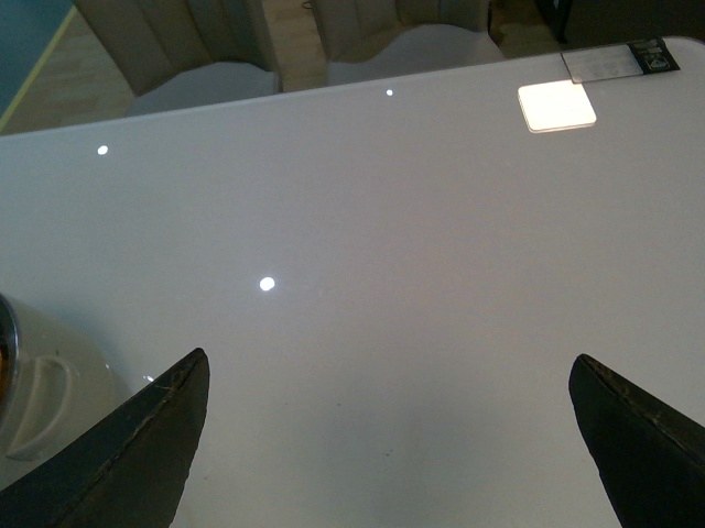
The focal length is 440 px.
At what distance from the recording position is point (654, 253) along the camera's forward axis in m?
0.45

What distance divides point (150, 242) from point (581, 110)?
59.0cm

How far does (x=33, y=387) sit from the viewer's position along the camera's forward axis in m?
0.32

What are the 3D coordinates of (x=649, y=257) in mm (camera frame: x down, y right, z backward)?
(-12, 304, -446)

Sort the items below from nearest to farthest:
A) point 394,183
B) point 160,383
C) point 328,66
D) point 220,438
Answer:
point 160,383, point 220,438, point 394,183, point 328,66

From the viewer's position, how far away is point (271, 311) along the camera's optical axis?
475 millimetres

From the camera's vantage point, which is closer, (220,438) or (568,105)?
(220,438)

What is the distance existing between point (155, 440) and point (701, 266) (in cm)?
52.2

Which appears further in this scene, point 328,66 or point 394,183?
point 328,66

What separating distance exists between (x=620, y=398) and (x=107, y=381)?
444 mm

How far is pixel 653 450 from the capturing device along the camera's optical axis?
0.245 feet

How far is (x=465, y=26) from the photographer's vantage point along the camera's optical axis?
3.719ft

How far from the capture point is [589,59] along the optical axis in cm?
61.6

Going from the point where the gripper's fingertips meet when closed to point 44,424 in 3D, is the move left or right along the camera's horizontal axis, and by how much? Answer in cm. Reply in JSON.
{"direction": "left", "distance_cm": 23.3}

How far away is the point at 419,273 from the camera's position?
47.5cm

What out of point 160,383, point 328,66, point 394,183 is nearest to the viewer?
point 160,383

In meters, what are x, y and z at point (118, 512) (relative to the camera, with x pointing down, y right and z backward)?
(0.038, -0.037, -0.068)

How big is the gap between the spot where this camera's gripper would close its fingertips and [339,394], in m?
0.33

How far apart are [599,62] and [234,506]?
2.329 ft

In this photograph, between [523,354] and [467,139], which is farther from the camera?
[467,139]

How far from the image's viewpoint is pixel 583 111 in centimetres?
57.4

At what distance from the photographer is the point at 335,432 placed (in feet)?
1.30

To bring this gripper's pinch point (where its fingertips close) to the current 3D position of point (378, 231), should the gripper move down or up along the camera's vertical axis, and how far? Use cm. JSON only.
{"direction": "up", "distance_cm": 6.7}

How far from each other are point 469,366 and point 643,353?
0.512 ft

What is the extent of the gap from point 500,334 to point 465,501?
0.15 m

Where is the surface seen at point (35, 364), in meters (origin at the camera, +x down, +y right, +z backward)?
(0.073, -0.241, -0.331)

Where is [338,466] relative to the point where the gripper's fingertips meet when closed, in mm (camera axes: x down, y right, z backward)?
(150, -20, -281)
